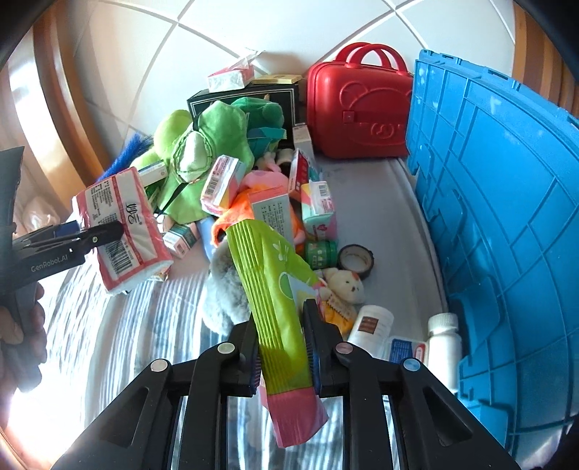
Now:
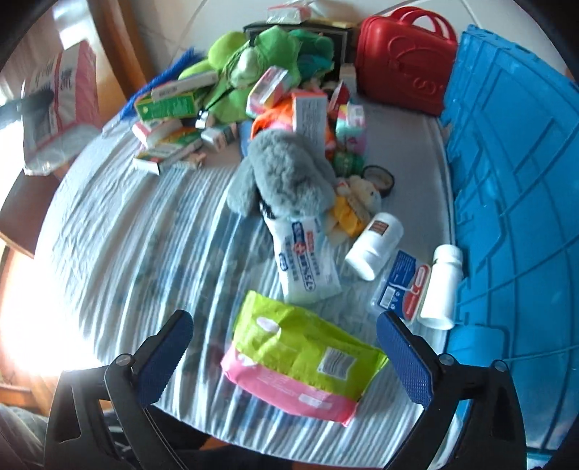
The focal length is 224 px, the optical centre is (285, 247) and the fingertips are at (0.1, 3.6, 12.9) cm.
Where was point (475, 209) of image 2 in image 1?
[468, 282]
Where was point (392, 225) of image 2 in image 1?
[381, 317]
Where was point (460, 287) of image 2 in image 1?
[461, 364]
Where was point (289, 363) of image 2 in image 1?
out of view
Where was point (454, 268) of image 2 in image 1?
[451, 338]
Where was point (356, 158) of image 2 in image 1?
[329, 246]
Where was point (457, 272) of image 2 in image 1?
[455, 343]
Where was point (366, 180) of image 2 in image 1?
[344, 270]
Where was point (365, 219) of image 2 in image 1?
[351, 315]
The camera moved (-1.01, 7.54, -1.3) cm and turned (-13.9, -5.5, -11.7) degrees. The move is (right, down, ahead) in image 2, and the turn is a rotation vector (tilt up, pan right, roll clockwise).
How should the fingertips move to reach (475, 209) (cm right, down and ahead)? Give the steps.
In image 1: (468, 282)
Lens distortion: too large to triangulate
Depth by eye ≈ 17.2 cm
Right of the camera ≈ 20.5 cm
Down from the camera ≈ -4.1 cm
Offset = (right, down, depth) − fingertips = (20.5, -4.1, 17.2) − (0.1, 3.6, 12.9) = (20.4, -7.7, 4.3) cm
If I closed now, would that point be between the fingertips? no
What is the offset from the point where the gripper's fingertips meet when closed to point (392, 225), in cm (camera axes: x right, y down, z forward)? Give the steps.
In image 1: (381, 317)
Lens distortion: too large to triangulate
Depth by eye ≈ 24.8 cm
Right of the camera ≈ 13.0 cm
Down from the camera ≈ -2.7 cm
Offset = (right, down, depth) − fingertips = (13.0, -2.7, 24.8) − (0.1, 3.6, 12.9) = (12.9, -6.3, 11.9) cm
If I closed now, would that point be between the fingertips? no
